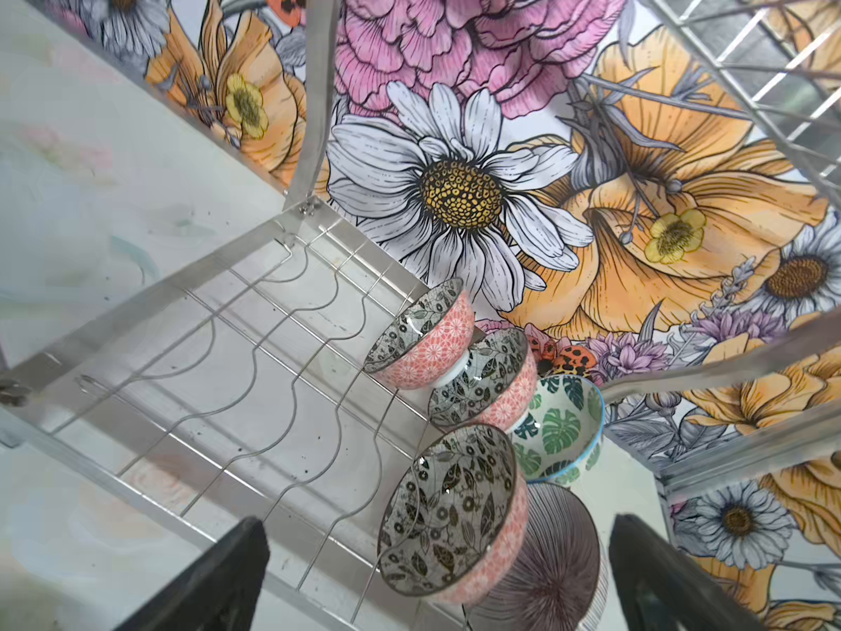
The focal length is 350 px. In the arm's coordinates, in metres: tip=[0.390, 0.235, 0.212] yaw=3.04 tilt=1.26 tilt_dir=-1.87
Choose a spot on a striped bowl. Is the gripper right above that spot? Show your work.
Striped bowl: pixel (551, 563)
Going straight down, the gripper lands at: (284, 612)
Gap right in the image: about 0.189 m
Gap up in the image: about 0.035 m
Image right, in the arm's axes = (cos(yaw), sin(yaw)) = (cos(3.04), sin(3.04)) = (-0.995, 0.101)
Image up, in the arm's axes = (-sin(yaw), cos(yaw)) = (-0.101, -0.995)
Move = gap right * image right + gap up * image up = 0.189 * (-0.995, 0.101) + 0.035 * (-0.101, -0.995) = (-0.192, -0.016) m
New position = tip + move = (0.390, 0.235) + (-0.192, -0.016) = (0.198, 0.219) m
Length of the move = sqrt((-0.192)^2 + (-0.016)^2) = 0.193 m
Lined up (within 0.02 m)? 0.193 >= 0.02, so no
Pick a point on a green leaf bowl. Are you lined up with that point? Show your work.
Green leaf bowl: pixel (561, 432)
Going straight down, the gripper lands at: (284, 612)
Gap right in the image: about 0.239 m
Gap up in the image: about 0.153 m
Image right, in the arm's axes = (cos(yaw), sin(yaw)) = (cos(3.04), sin(3.04)) = (-0.995, 0.101)
Image up, in the arm's axes = (-sin(yaw), cos(yaw)) = (-0.101, -0.995)
Move = gap right * image right + gap up * image up = 0.239 * (-0.995, 0.101) + 0.153 * (-0.101, -0.995) = (-0.253, -0.128) m
New position = tip + move = (0.390, 0.235) + (-0.253, -0.128) = (0.137, 0.107) m
Length of the move = sqrt((-0.253)^2 + (-0.128)^2) = 0.284 m
Lined up (within 0.02 m)? 0.284 >= 0.02, so no
